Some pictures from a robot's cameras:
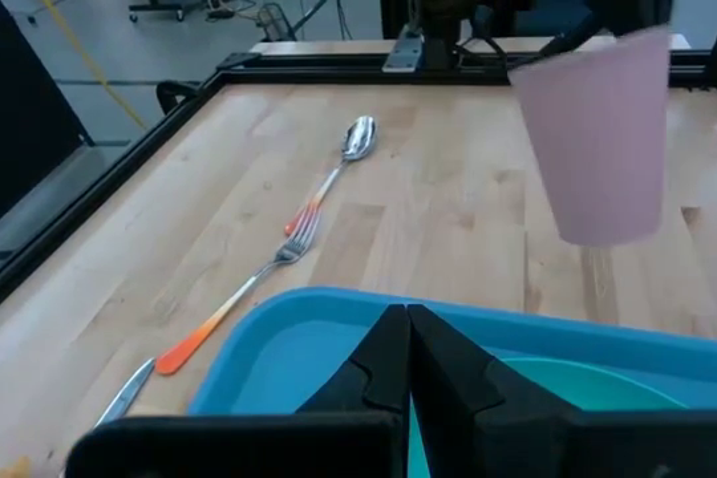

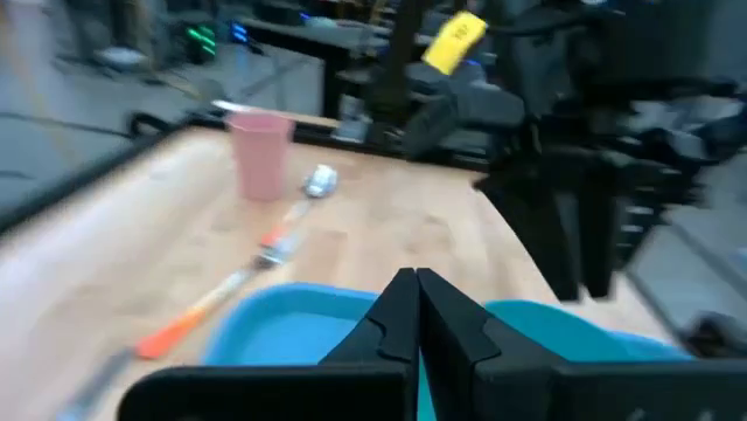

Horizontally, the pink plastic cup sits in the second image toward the left.
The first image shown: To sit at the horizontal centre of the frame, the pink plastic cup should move left.
